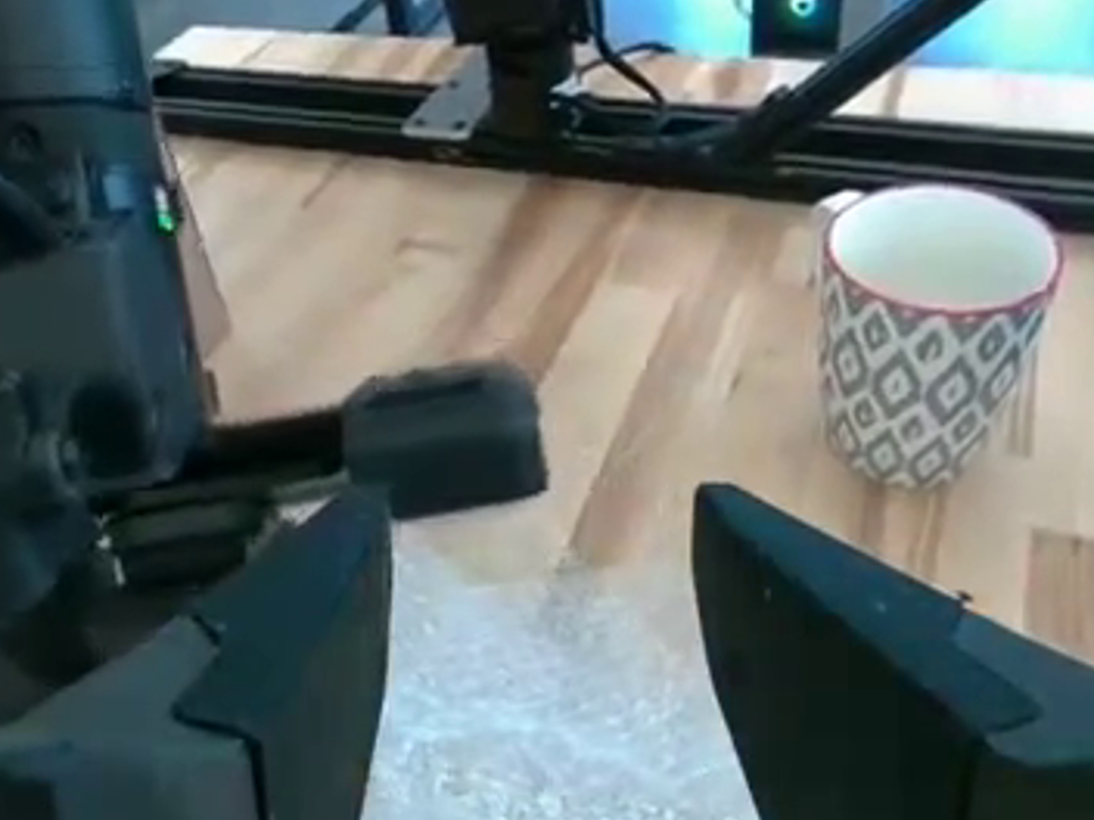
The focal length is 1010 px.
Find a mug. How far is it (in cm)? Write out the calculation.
Position in the image: (937, 259)
Endpoints: (938, 184), (938, 482)
Size in the image = 482 - 184 = 298 px
True size ≈ 12.3 cm
Depth = focal length × true size / size in the image = 1010 × 12.3 / 298 = 41.7 cm
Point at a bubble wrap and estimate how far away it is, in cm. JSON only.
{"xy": [557, 790], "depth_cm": 35.7}
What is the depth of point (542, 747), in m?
0.369
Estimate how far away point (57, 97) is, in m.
0.173
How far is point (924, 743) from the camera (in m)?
0.064
